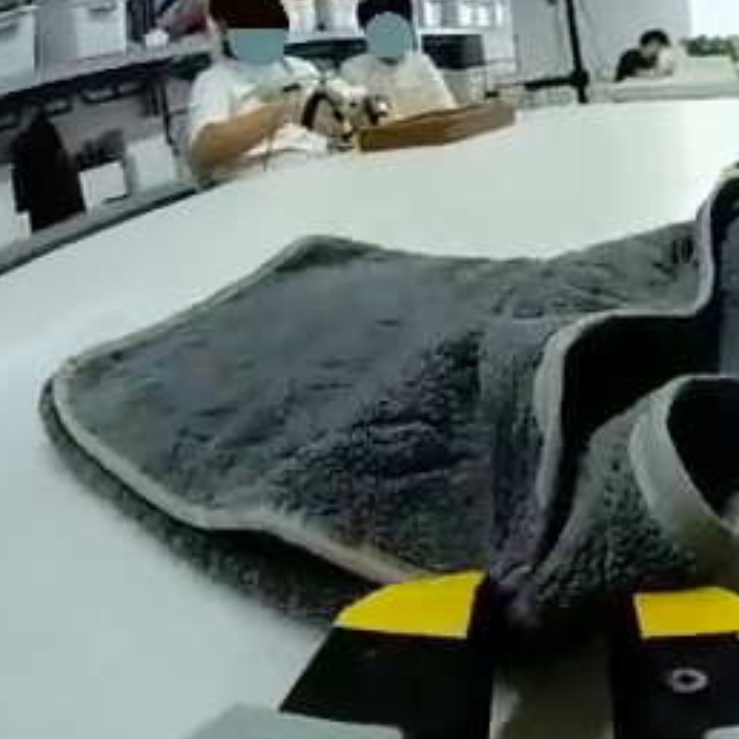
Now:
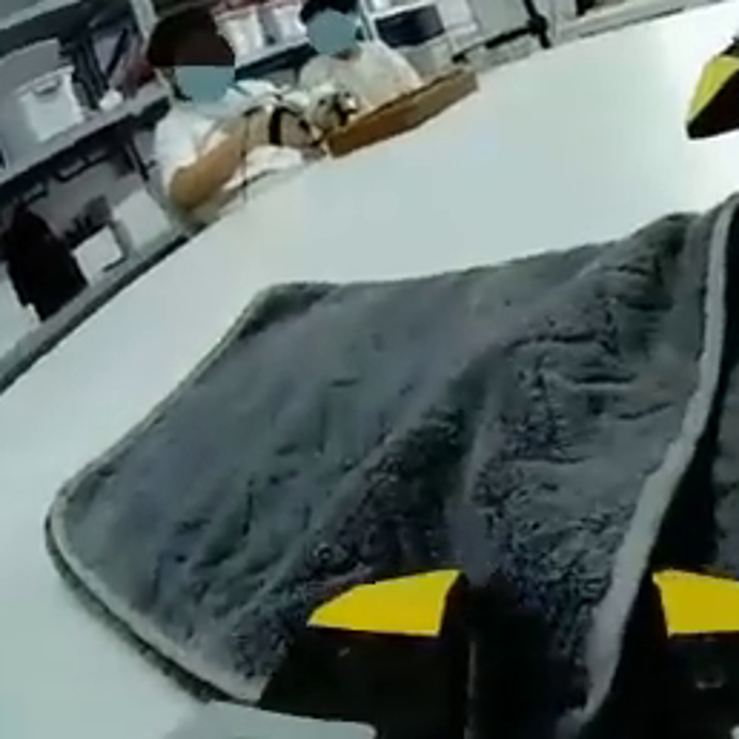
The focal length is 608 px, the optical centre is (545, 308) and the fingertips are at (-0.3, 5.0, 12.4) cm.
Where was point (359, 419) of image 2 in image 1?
[405, 353]
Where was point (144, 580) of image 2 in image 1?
[160, 449]
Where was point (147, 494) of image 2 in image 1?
[164, 382]
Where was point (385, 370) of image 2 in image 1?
[432, 319]
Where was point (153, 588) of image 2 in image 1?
[170, 457]
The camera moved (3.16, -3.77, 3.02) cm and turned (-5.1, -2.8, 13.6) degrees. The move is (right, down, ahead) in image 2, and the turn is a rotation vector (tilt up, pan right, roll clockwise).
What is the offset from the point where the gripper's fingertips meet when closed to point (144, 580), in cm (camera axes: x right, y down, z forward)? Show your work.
Same point in image 1: (160, 449)
Lens distortion: too large to triangulate
Depth by eye ≈ 19.2 cm
Right of the camera ≈ -16.6 cm
Down from the camera ≈ 11.2 cm
From the fingertips = (right, down, depth) - fingertips = (-16.6, 11.2, 19.2) - (-0.3, 5.0, 12.4) = (-16.3, 6.2, 6.8) cm
Between the fingers? no
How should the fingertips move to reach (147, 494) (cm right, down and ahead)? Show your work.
Same point in image 1: (164, 382)
Lens distortion: too large to triangulate
Depth by eye ≈ 24.5 cm
Right of the camera ≈ -19.9 cm
Down from the camera ≈ 9.2 cm
From the fingertips = (right, down, depth) - fingertips = (-19.9, 9.2, 24.5) - (-0.3, 5.0, 12.4) = (-19.6, 4.2, 12.1) cm
Between the fingers? no
